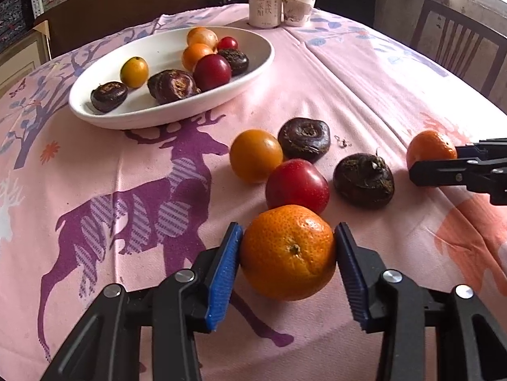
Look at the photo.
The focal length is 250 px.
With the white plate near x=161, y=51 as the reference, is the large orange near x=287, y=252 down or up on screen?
down
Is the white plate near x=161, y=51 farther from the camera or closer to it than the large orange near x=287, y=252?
farther
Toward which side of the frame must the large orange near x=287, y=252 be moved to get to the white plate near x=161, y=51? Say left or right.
left
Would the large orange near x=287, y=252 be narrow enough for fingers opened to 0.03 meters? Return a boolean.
false
